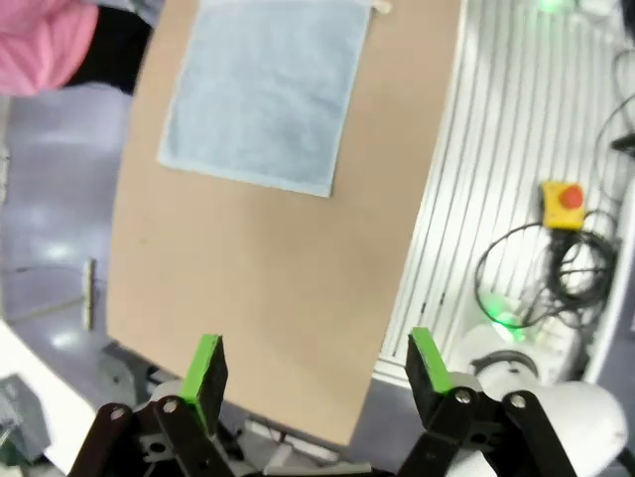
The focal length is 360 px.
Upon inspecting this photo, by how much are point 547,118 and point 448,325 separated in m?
0.44

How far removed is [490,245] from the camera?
61.1 cm

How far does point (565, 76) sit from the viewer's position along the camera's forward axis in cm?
52.3

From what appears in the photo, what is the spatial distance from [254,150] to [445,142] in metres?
0.34

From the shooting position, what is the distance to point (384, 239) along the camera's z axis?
1.745 ft

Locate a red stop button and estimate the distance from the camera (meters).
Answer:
(570, 199), 0.475 meters

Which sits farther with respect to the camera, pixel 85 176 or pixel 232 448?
pixel 85 176

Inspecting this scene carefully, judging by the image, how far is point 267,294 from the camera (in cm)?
60.1

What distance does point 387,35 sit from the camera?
1.614 ft

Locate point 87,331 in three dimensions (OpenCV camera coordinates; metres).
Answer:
(-1.555, 0.585, 2.059)

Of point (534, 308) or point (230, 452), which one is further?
point (230, 452)

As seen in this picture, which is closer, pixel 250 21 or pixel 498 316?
pixel 250 21

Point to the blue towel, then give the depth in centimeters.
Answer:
[263, 89], 56.0 centimeters

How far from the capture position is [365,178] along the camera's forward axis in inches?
20.85

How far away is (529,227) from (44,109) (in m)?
2.96

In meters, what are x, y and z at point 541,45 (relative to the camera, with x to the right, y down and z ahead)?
(0.438, -0.390, 0.528)

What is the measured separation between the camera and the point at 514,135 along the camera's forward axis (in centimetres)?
57.4

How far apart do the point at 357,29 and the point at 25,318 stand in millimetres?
3110

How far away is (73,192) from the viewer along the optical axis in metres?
1.94
